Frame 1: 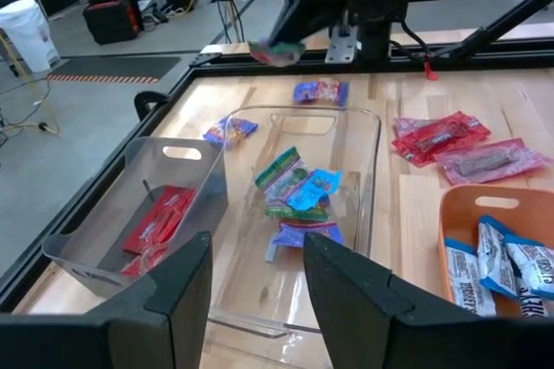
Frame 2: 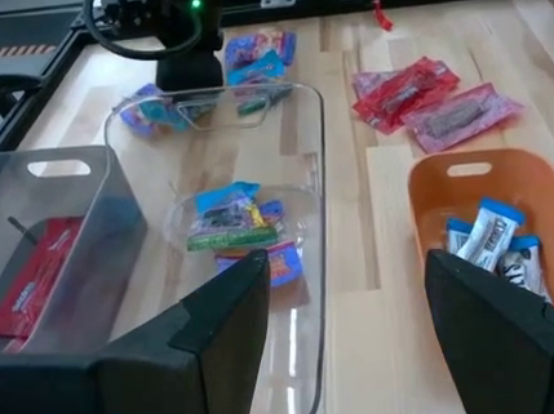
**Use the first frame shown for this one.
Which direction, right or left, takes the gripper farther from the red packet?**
left

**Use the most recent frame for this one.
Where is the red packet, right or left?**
left

